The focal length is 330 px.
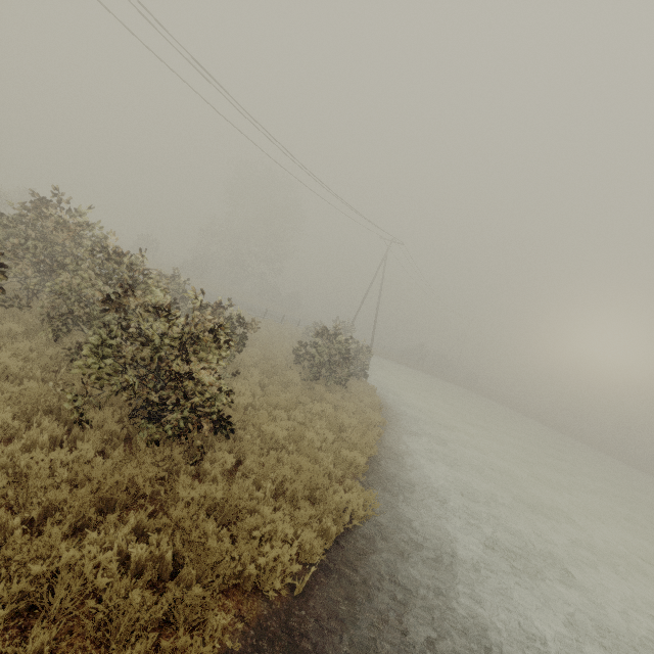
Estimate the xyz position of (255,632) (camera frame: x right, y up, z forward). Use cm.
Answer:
(-84, -361, 387)

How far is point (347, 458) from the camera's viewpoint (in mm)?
8273

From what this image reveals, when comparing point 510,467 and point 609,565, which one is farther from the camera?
point 510,467

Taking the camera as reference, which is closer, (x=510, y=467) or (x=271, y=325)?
(x=510, y=467)

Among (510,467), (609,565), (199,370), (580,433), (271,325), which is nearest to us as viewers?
(199,370)

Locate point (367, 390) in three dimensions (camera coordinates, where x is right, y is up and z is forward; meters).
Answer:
(2.13, -3.37, 17.25)

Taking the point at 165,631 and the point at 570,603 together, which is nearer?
the point at 165,631

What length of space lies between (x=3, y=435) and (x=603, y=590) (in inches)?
542

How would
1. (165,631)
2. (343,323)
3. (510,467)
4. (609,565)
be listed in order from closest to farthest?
(165,631) < (609,565) < (510,467) < (343,323)

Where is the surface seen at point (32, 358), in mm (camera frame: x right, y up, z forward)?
(-6448, -682, 7152)

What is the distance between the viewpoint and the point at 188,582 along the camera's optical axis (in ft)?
12.7

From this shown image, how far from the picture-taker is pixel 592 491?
19969mm

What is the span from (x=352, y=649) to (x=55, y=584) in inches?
138

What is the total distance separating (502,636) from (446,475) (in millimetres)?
6234

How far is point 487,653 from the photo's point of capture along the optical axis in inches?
198

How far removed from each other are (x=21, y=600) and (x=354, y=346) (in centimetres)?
1755

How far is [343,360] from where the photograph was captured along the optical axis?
14633 mm

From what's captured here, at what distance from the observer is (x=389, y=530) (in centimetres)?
695

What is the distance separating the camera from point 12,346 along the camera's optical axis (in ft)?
23.5

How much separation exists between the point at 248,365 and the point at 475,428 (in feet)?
59.5

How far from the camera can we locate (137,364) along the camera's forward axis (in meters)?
5.68

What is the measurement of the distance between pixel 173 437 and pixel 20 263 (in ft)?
23.3
